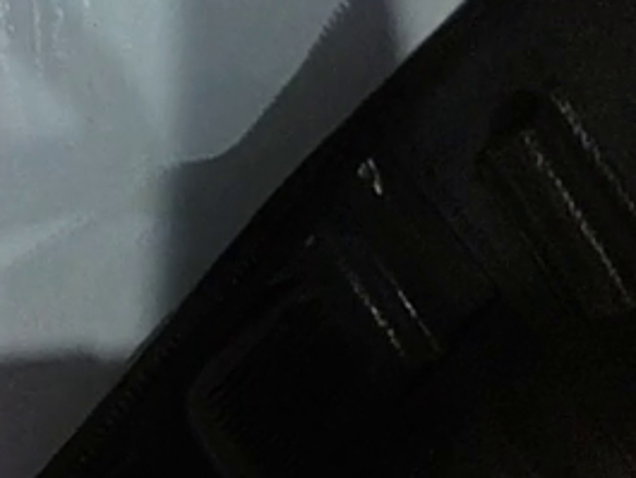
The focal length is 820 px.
Q1. Which is at a greater distance from the camera, pixel (78, 166) or pixel (555, 349)?
A1. Pixel (555, 349), by depth.

Q2. Which is at a greater distance from the camera, pixel (325, 205) or pixel (450, 421)?
A2. Pixel (450, 421), by depth.

Q3. What depth would a depth sensor at the camera report for pixel (387, 373) (metres)? No need to be exact.
A3. Somewhere near 0.15 metres.

Q4. Where along the depth axis is pixel (169, 299), counting from the camera (metres)? No need to be exact.
A4. Around 0.14 metres.

Q5. How far does the camera sit from pixel (351, 433) (metres)? No need to be exact.
A5. I'd say 0.15 metres.

Q6. How far off is pixel (351, 433) from pixel (78, 166) (metres)? No need to be exact.
A6. Just about 0.07 metres.

